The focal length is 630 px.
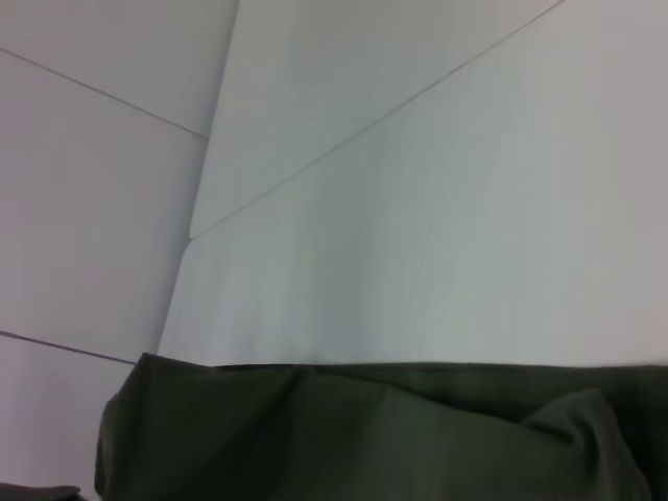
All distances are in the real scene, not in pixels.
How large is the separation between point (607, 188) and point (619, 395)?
4.55 inches

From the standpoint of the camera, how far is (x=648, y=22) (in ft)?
1.191

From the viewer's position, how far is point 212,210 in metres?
0.958

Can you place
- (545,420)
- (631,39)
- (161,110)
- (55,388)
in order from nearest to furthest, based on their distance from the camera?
(545,420) → (631,39) → (55,388) → (161,110)

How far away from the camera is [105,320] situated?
37.75 inches

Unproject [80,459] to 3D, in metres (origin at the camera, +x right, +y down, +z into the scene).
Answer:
(-0.368, 0.293, 0.906)

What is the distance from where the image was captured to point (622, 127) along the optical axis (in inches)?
13.96

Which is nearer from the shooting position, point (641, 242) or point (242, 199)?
point (641, 242)

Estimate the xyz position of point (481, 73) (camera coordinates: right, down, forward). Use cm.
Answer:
(10.7, -13.6, 48.1)

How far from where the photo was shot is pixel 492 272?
0.404 meters

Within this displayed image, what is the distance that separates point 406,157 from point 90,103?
676 millimetres

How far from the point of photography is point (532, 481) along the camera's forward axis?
323 millimetres

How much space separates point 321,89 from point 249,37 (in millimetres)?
386

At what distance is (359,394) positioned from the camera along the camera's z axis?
1.466ft

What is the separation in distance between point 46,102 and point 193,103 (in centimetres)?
23.7

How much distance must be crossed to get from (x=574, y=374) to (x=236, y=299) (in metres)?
0.502

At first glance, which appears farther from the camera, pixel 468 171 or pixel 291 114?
pixel 291 114

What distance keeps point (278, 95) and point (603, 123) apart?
56.0 centimetres

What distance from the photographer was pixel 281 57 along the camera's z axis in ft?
2.917

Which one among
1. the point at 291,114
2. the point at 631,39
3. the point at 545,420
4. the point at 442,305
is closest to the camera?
the point at 545,420

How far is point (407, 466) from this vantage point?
411mm

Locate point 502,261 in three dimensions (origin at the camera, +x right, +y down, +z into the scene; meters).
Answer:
(0.102, 0.005, 0.399)
